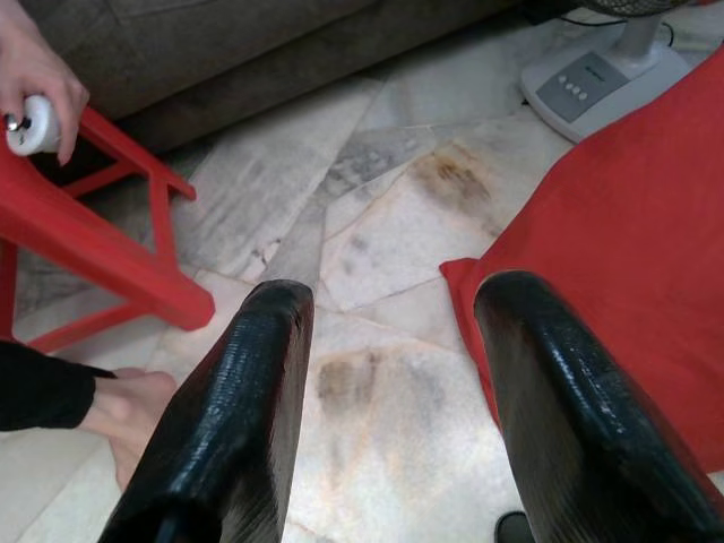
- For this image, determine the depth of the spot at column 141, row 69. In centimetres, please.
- approx. 72.4 centimetres
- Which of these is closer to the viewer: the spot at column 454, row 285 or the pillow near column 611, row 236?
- the pillow near column 611, row 236
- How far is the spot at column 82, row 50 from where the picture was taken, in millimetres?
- approx. 671 millimetres
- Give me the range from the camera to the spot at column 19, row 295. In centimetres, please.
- approx. 94.3 centimetres
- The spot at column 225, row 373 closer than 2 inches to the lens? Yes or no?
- no
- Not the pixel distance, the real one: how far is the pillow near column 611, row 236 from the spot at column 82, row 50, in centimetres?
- approx. 75.7 centimetres
